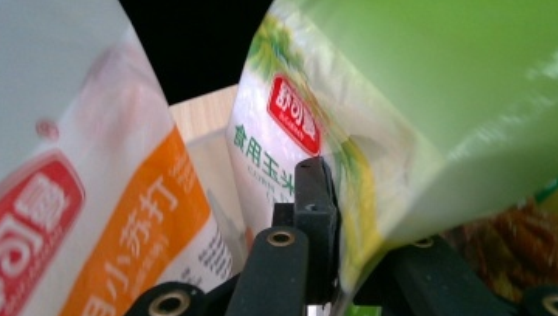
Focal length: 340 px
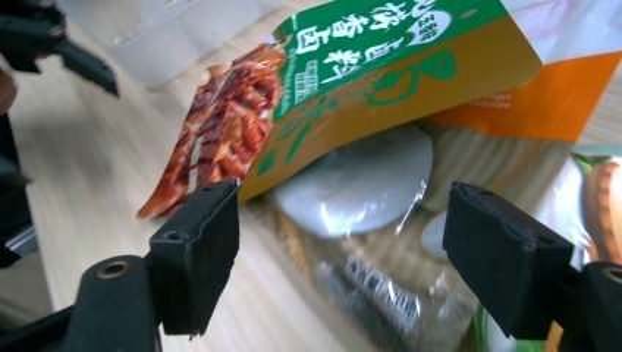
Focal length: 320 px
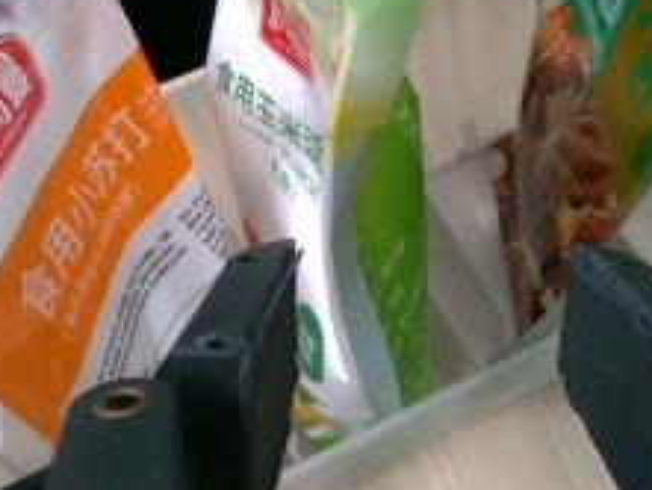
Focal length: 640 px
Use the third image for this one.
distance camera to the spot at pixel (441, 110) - 29.9 cm
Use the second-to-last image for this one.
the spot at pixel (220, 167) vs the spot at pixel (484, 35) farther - The spot at pixel (220, 167)
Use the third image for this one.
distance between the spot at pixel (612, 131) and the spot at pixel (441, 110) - 13.9 cm
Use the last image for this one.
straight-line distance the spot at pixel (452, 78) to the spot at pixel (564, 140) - 10.6 cm
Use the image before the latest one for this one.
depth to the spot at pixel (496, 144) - 13.7 cm
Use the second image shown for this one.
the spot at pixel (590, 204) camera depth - 10.8 cm
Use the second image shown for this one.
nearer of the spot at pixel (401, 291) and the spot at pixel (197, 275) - The spot at pixel (197, 275)
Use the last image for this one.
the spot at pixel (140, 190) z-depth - 20.1 cm
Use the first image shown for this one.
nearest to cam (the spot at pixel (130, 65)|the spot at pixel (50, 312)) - The spot at pixel (50, 312)
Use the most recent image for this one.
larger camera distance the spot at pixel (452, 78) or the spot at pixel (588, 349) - The spot at pixel (452, 78)
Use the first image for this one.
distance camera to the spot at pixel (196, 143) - 19.1 cm
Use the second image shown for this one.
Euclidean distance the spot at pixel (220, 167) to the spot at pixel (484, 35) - 15.5 cm
